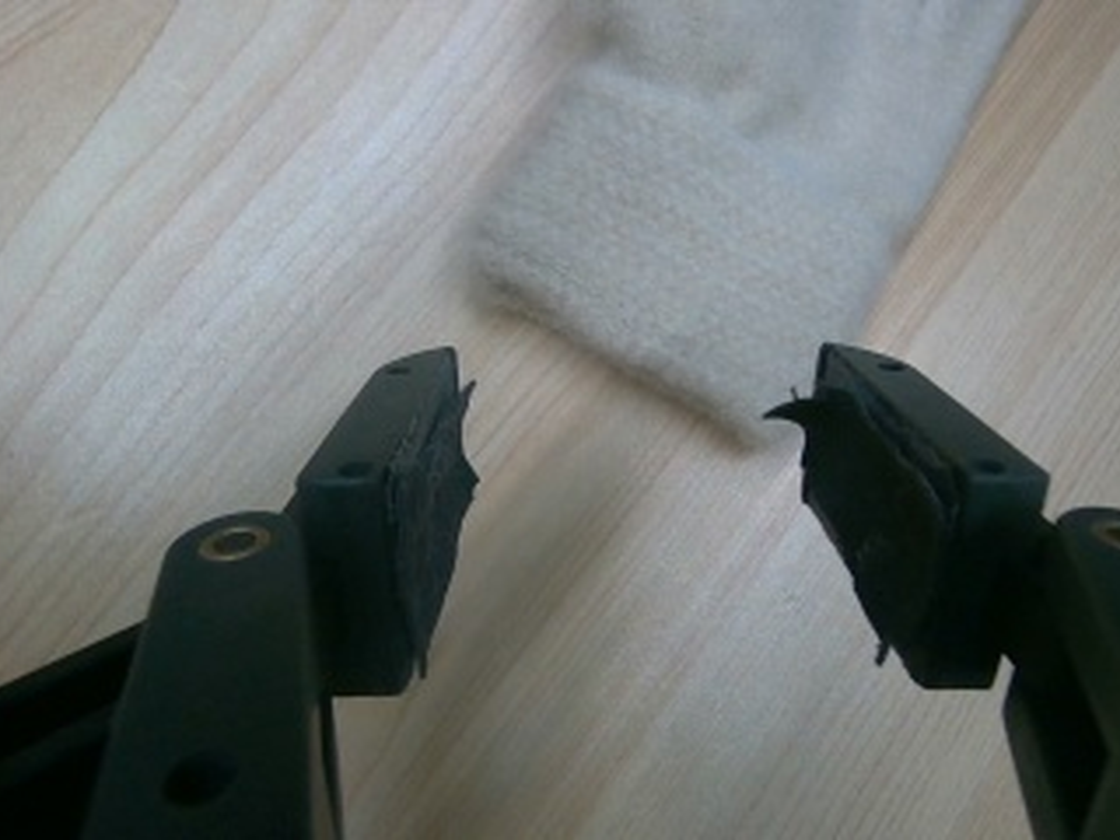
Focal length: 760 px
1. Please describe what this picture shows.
Two black gripper jaws with worn pads are open above a light wood-grain surface, on which lies a pale, fuzzy fabric item with a cuff-like end.
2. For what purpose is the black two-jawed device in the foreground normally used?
Grasping and holding objects
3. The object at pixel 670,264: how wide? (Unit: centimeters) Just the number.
7.0
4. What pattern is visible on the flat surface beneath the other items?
A wood-grain pattern
